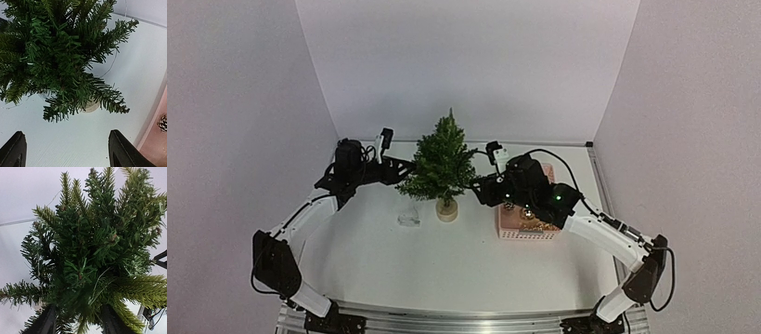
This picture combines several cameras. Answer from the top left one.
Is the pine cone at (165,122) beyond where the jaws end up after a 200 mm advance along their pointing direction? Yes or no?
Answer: No.
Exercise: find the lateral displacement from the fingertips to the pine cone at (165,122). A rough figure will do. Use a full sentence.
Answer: Measured sideways from the fingers, the position of the pine cone at (165,122) is 23 cm right.
